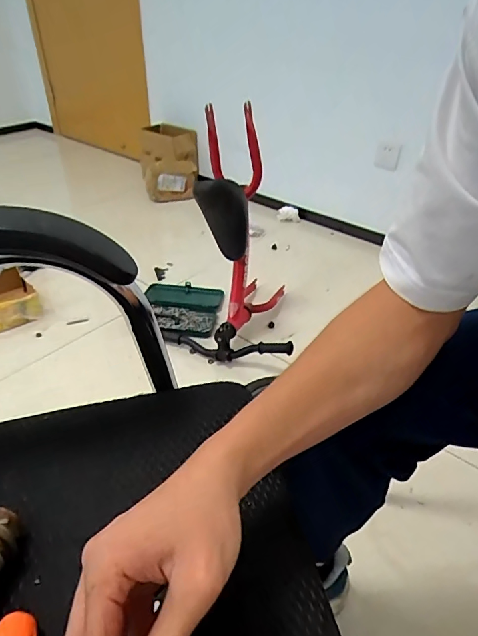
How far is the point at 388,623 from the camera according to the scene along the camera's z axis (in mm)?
712

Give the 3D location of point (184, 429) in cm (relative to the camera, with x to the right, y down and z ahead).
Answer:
(-5.2, 10.6, 41.6)

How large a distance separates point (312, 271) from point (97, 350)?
2.519ft

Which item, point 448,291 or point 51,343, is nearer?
point 448,291

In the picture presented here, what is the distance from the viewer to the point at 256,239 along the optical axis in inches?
66.07

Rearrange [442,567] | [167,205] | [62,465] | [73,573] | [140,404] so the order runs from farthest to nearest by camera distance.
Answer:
[167,205], [442,567], [140,404], [62,465], [73,573]

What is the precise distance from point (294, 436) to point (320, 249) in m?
1.424

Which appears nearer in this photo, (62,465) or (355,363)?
(355,363)

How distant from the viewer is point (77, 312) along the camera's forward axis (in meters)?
1.266

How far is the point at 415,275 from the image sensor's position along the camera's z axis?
336 millimetres

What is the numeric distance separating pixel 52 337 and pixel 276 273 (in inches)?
28.67

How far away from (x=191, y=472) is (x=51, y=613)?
15.2 centimetres

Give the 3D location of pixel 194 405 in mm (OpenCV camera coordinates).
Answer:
(-45, 89, 443)

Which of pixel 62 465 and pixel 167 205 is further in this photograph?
pixel 167 205

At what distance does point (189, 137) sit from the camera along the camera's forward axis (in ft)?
6.429

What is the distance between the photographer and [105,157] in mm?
2105

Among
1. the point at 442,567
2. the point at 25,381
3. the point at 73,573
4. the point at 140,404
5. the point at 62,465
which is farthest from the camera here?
the point at 25,381

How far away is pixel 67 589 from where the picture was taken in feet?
1.023

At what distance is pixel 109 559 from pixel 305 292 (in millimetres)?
1257

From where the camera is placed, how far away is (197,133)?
1.985 meters

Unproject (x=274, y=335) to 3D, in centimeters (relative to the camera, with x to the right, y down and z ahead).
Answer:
(10.1, 4.9, 126.2)

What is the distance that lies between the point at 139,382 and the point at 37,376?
0.913 ft

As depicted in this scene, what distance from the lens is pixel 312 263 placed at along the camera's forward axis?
1581 mm
